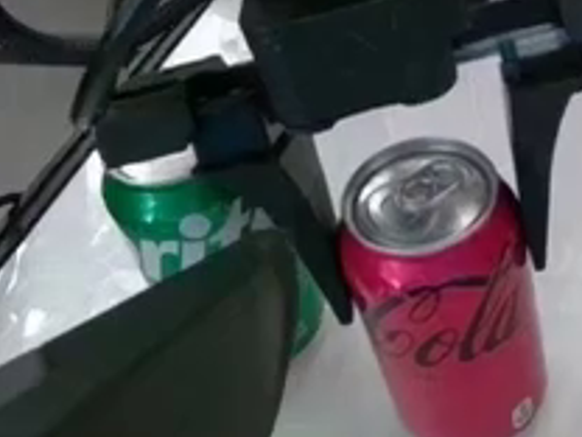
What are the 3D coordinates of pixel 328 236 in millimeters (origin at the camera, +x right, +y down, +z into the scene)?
(14, 6, 315)

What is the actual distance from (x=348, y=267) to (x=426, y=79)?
3.65 inches

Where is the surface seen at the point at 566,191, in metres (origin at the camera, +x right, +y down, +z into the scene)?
(0.147, -0.013, 0.472)

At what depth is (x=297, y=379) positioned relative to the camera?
0.435 meters

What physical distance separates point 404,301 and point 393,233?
22mm

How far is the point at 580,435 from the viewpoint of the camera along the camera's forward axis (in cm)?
37.0

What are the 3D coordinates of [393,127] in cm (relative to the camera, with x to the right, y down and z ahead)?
(6.2, -5.4, 54.7)

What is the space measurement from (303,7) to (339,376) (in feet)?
0.761

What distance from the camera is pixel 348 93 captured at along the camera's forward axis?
0.782ft

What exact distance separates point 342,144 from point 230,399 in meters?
0.459

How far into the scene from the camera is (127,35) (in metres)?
0.256

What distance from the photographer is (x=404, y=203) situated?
11.96 inches

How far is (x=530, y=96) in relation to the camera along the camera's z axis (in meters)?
0.273

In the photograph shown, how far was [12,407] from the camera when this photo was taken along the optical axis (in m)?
0.074

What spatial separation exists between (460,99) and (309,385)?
0.210 m

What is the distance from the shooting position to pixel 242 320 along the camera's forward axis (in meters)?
0.096

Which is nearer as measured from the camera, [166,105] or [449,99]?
[166,105]

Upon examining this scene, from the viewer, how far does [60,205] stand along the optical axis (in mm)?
569

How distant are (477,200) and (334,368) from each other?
161 mm
